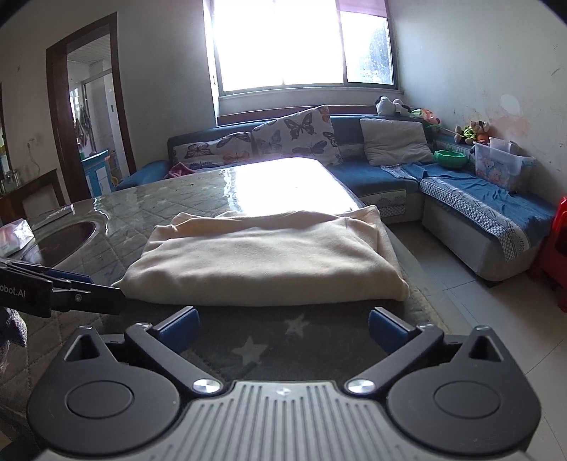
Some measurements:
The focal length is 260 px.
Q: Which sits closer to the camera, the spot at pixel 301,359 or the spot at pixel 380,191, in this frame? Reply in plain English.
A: Closer: the spot at pixel 301,359
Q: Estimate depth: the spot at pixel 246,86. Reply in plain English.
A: Roughly 2.419 m.
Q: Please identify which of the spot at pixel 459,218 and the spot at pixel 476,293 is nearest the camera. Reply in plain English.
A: That's the spot at pixel 476,293.
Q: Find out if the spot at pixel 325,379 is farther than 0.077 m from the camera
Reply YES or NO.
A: YES
